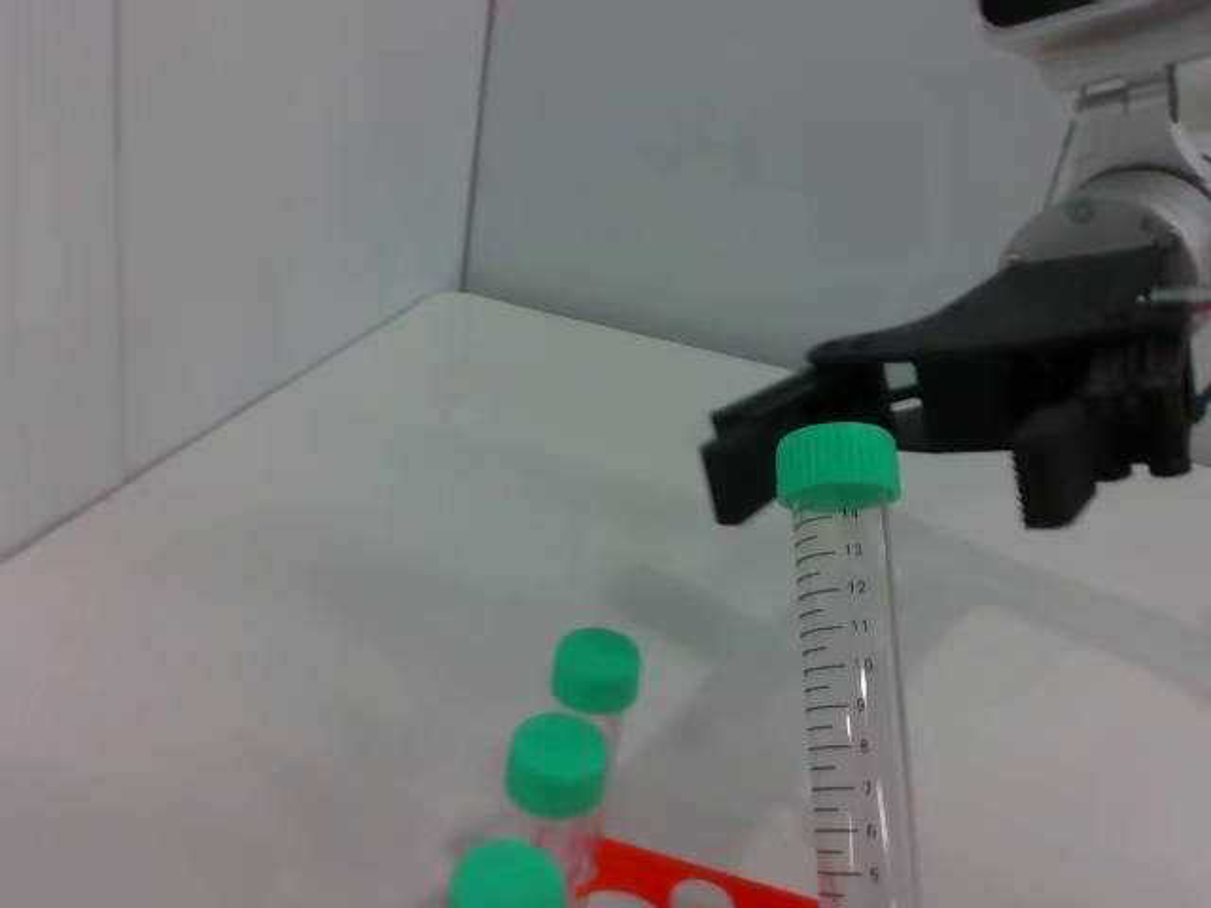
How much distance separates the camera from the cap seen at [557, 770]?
22.9 centimeters
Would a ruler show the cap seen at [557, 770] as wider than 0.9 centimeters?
Yes
